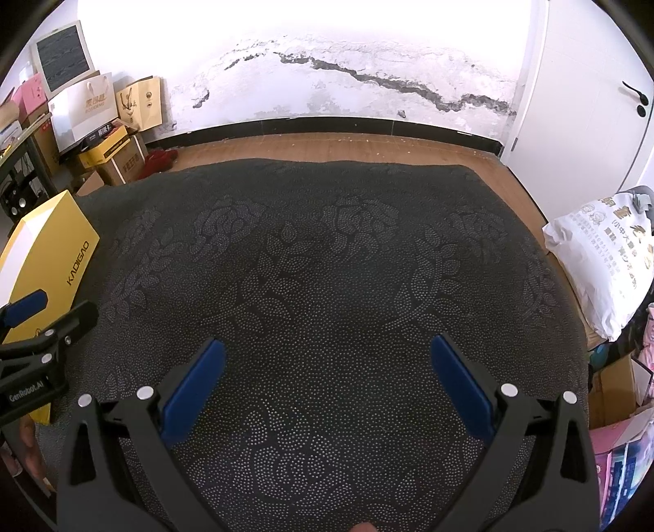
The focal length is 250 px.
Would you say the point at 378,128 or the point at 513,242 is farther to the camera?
the point at 378,128

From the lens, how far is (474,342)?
0.198m

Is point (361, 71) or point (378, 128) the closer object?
point (361, 71)

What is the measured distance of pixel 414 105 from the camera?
1202 mm

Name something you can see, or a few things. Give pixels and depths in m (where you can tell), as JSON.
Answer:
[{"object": "door", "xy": [593, 102]}, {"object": "white printed sack", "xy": [601, 262]}, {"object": "box", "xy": [49, 262]}, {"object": "wooden floor strip", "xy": [327, 149], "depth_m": 1.248}]

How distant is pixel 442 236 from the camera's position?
274 mm

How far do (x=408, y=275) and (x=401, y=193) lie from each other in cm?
13.3

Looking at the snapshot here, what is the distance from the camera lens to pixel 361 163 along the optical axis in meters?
0.368

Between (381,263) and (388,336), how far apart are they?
0.255ft

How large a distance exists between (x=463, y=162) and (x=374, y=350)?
146.8cm

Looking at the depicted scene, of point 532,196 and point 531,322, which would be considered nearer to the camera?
point 531,322

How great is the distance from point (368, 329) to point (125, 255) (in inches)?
12.76

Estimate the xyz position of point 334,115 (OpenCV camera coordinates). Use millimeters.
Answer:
(33, -904, 1294)

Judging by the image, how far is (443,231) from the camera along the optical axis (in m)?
0.280

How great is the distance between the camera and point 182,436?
0.198 feet

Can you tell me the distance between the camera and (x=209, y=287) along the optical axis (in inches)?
9.19

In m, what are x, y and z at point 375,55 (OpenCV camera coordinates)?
(0.251, -1.150, 0.976)

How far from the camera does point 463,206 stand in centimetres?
31.0
